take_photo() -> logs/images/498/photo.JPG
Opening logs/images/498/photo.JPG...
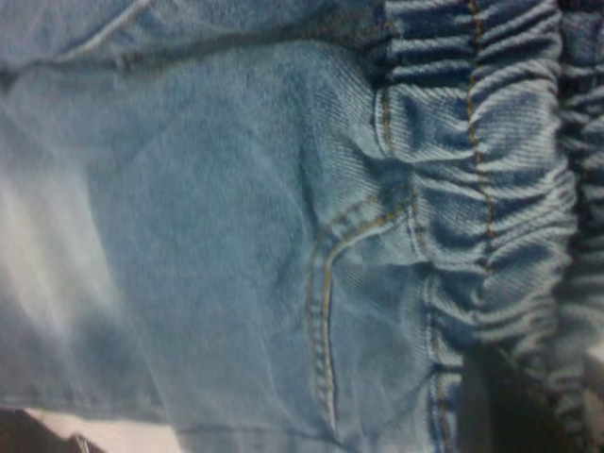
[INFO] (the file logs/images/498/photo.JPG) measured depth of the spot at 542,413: 0.10 m
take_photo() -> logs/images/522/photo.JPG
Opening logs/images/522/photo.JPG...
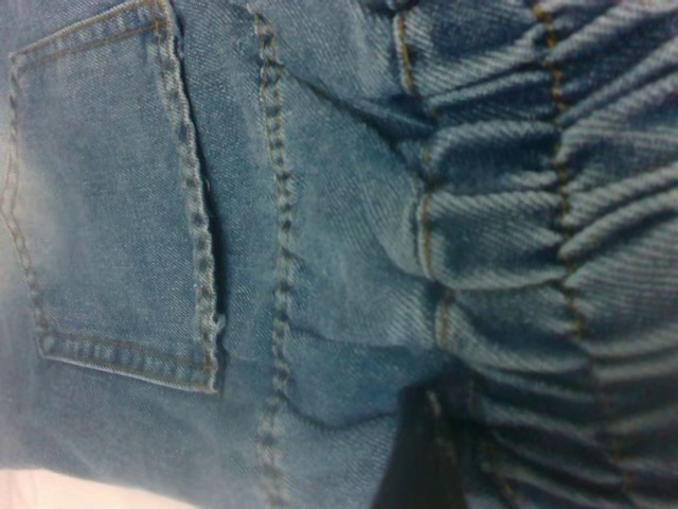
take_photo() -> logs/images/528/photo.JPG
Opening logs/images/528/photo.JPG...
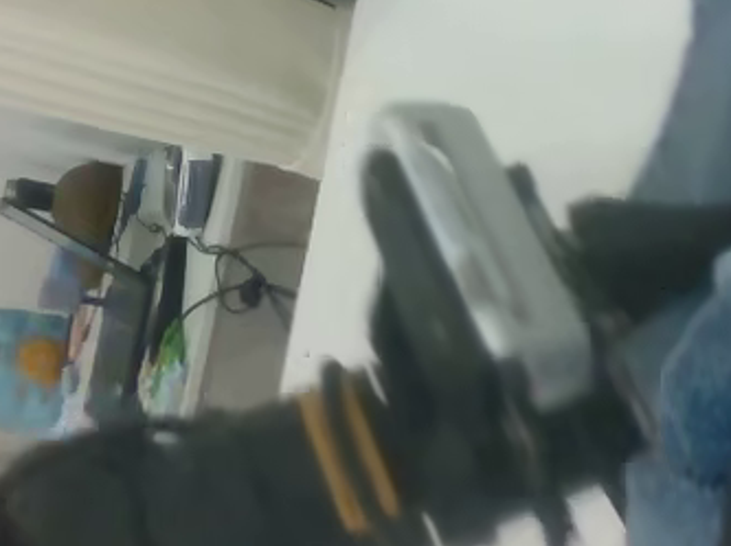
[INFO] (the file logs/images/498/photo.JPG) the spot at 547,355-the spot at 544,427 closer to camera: the spot at 544,427
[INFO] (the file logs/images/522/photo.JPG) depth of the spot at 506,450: 0.11 m
